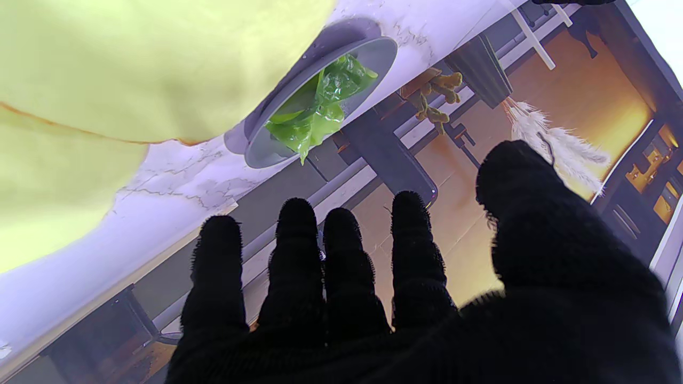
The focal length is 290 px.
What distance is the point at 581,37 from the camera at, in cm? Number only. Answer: 78.0
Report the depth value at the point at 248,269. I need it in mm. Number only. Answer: 450
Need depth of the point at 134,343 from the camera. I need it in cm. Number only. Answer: 39.0
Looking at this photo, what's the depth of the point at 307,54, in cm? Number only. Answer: 21.9
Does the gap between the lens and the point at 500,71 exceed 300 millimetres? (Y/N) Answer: Y
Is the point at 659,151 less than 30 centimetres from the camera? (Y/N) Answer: N
